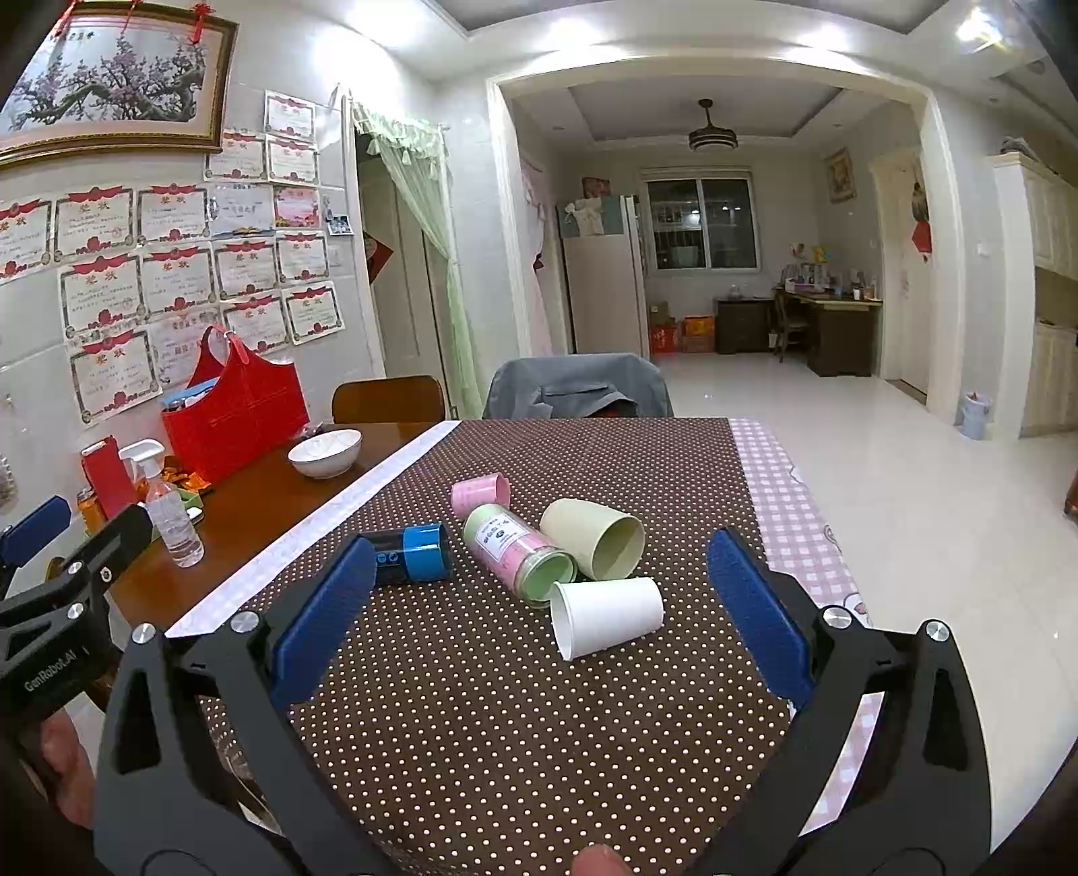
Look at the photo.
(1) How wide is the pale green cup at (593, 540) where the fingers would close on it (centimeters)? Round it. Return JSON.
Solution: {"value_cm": 7}
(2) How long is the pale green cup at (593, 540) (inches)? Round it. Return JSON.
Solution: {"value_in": 5}
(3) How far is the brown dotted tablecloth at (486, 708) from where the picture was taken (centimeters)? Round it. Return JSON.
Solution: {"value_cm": 28}
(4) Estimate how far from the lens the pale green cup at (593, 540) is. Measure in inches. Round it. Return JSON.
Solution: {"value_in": 15}
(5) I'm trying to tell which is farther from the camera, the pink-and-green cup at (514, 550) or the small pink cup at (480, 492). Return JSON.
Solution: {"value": "small pink cup"}
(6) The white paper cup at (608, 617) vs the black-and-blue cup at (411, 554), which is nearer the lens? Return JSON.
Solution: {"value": "white paper cup"}
